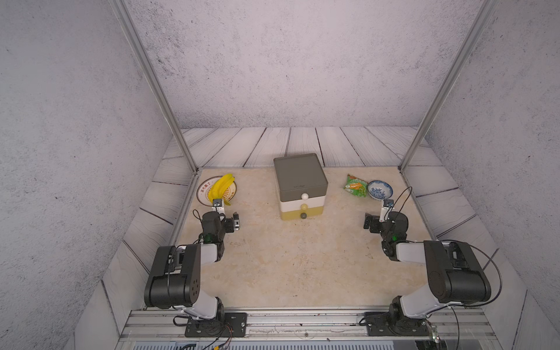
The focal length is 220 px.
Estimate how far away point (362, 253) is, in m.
0.914
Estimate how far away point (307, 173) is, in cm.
92.8
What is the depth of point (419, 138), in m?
1.090
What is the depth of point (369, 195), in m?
1.065
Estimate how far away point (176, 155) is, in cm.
111.3
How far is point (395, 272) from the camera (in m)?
0.863
